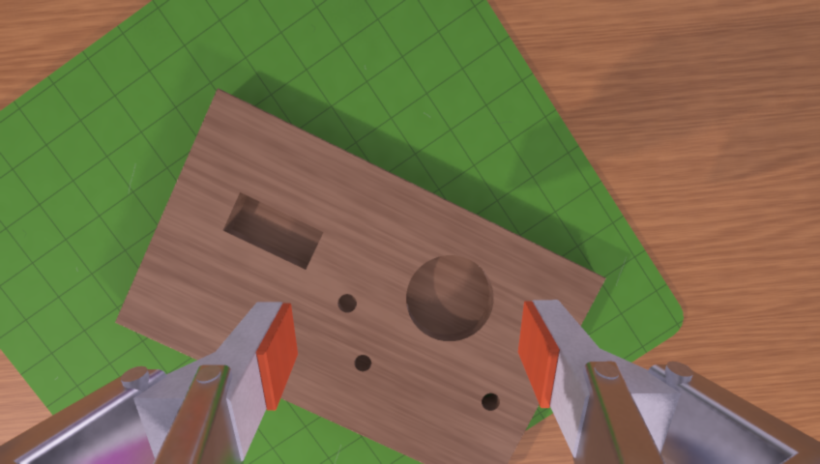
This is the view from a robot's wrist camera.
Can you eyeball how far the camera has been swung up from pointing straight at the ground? Approx. 4°
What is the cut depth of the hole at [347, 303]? Approx. 0.004 m
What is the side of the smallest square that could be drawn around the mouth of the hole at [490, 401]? Approx. 0.008 m
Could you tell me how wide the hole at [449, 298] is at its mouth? Approx. 0.038 m
